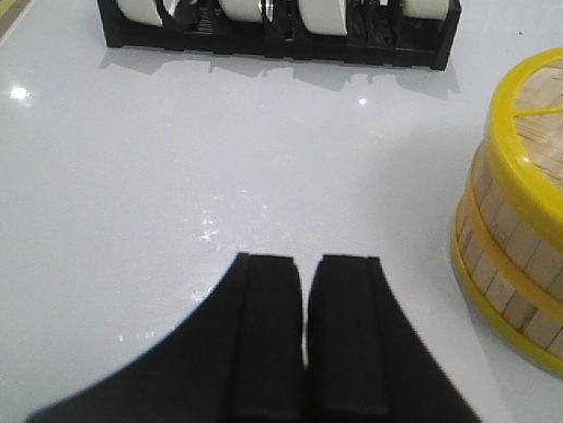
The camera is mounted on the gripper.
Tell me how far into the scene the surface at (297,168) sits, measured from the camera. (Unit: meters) 0.514 meters
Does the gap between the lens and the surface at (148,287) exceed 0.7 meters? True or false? False
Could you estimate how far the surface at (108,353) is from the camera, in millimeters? 390 millimeters
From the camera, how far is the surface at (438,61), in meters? 0.618 meters
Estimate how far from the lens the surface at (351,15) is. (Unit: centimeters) 65.0 centimeters
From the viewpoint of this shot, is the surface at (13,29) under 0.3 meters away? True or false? False
